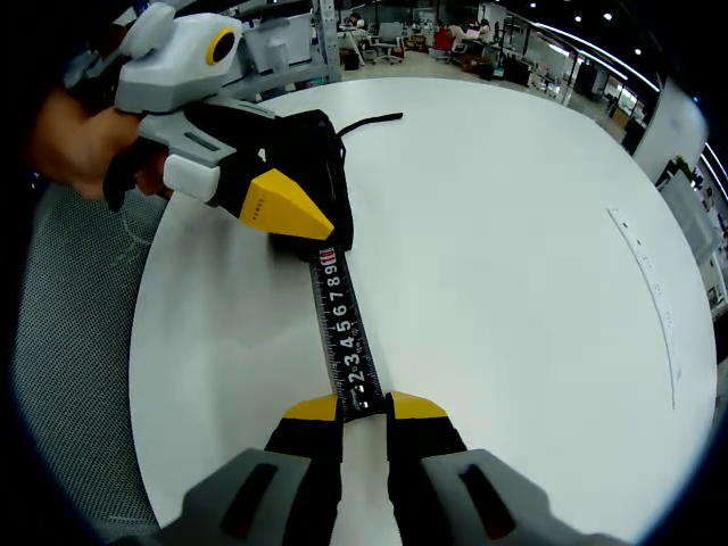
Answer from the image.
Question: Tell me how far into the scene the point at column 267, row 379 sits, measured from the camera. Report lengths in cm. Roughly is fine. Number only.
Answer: 13

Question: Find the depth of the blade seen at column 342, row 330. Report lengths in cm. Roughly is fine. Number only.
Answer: 12

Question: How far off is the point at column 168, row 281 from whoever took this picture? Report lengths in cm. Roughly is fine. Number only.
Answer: 17

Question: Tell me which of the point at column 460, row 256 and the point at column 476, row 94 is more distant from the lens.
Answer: point at column 476, row 94

